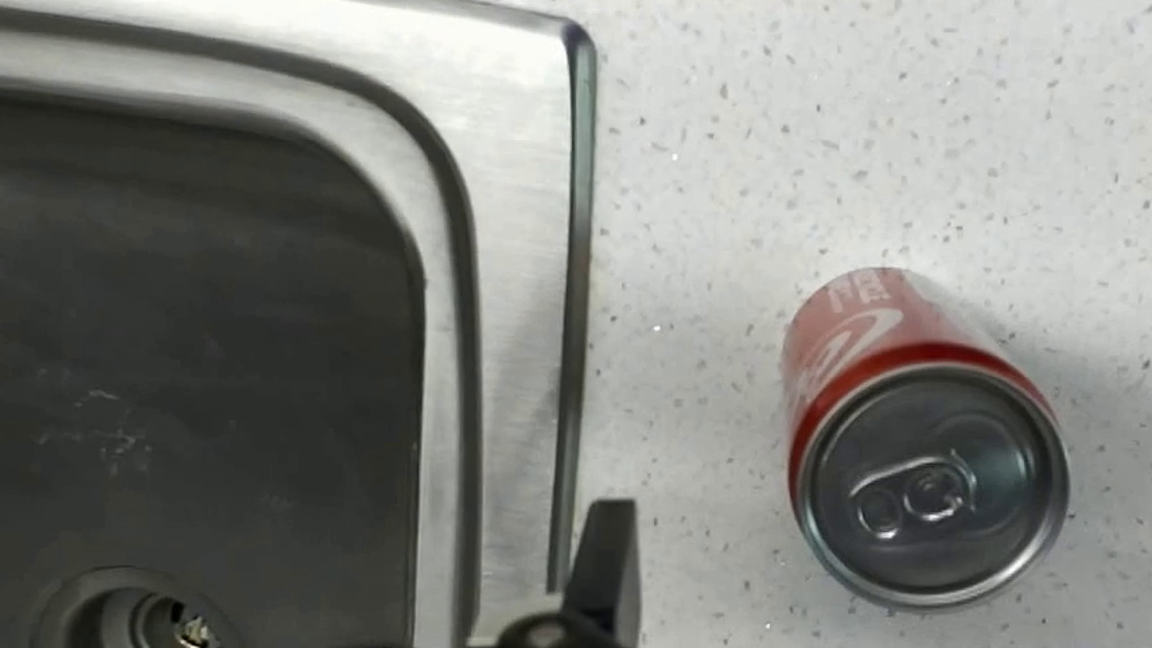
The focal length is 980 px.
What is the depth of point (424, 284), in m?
0.297
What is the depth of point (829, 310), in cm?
25.1
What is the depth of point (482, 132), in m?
0.275
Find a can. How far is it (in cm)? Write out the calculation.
Location: (926, 462)
Opposite edges: (807, 538), (1003, 354)
Size in the image = √((1003 − 807)² + (538 − 354)²) = 269 px
Physical size ≈ 5.3 cm
Distance = focal length × physical size / size in the image = 980 × 5.3 / 269 = 19.3 cm
